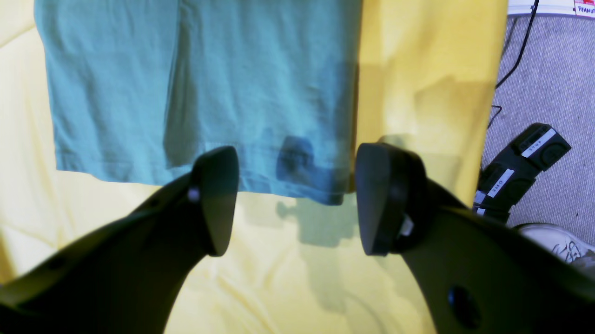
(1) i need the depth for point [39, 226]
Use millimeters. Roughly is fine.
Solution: Looks like 289mm.
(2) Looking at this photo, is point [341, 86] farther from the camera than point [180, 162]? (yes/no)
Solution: No.
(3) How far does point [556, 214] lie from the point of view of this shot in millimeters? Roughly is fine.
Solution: 787mm, roughly.
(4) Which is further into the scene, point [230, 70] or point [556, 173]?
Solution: Looks like point [556, 173].
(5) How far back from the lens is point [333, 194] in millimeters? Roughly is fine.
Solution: Its depth is about 154mm.
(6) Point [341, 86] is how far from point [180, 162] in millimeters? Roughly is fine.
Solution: Roughly 128mm.
